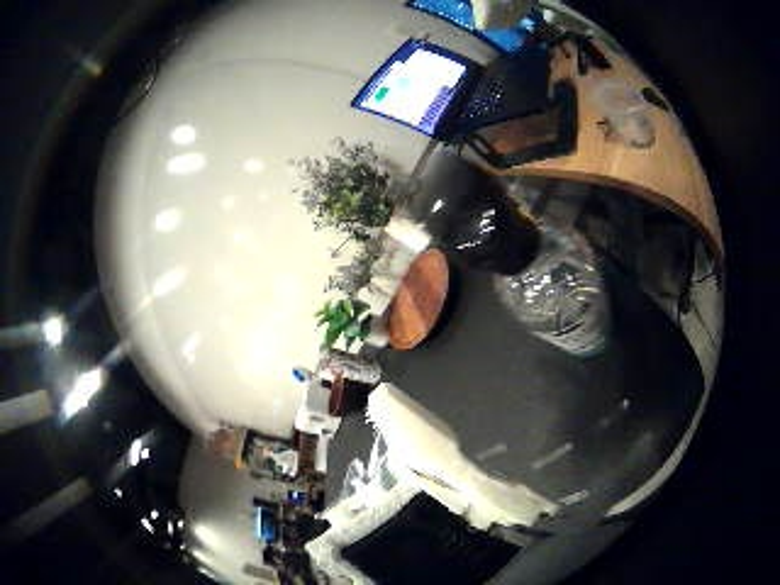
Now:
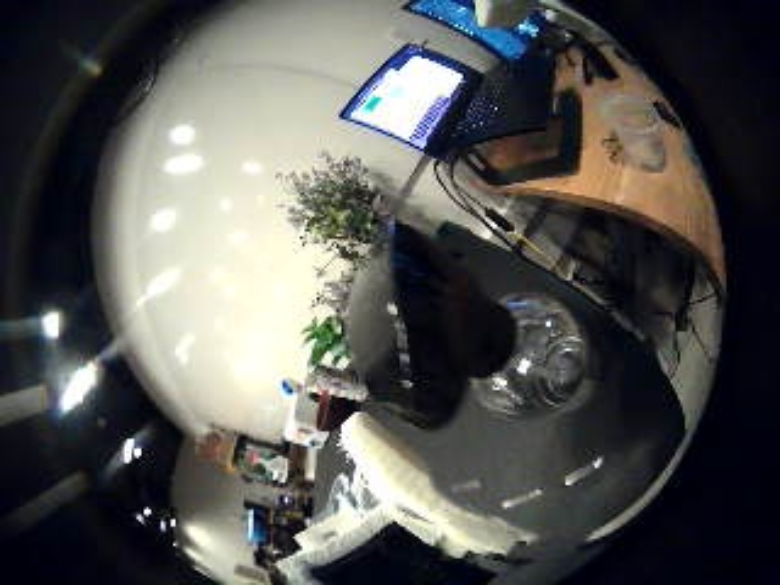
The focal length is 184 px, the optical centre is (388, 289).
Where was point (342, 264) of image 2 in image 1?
[354, 247]
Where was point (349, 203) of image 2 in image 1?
[362, 187]
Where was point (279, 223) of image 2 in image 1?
[293, 206]
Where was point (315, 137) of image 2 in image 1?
[326, 126]
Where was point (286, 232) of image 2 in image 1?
[300, 216]
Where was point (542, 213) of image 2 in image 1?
[545, 196]
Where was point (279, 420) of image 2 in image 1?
[288, 412]
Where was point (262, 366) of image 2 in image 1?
[272, 357]
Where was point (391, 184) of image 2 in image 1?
[399, 169]
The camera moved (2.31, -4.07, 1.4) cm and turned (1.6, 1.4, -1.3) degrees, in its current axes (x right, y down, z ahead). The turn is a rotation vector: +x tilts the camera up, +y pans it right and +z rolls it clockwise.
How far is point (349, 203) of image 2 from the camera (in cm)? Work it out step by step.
In image 1: (362, 187)
Lens distortion: too large to triangulate
Depth: about 39.8 cm
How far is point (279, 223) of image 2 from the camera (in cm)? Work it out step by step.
In image 1: (293, 206)
Lens distortion: too large to triangulate
Depth: about 55.0 cm
